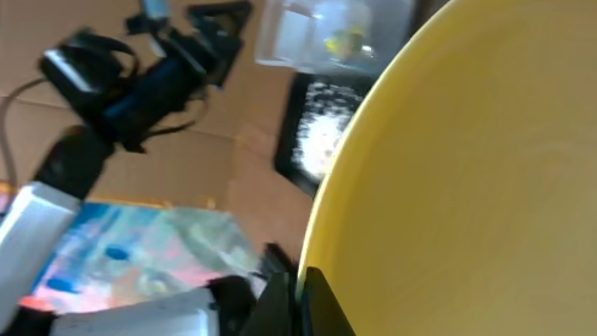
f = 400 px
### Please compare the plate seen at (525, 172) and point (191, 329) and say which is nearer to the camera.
the plate seen at (525, 172)

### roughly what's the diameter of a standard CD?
A standard CD is about 12 cm across.

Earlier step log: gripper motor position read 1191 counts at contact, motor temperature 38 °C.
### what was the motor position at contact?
1191 counts

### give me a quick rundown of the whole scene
A large, smooth yellowish-tan item with a rounded edge fills the right side, with dark gripper tips at the bottom edge of the frame. Behind it on a brownish surface are a clear container with something yellow inside and a dark item with a bright white patch. A black and white robot arm is on the left, with a multicoloured patterned area near the lower left.

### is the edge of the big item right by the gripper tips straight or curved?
Curved, like a wide arc

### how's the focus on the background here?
The background is quite blurry, with little fine detail visible.

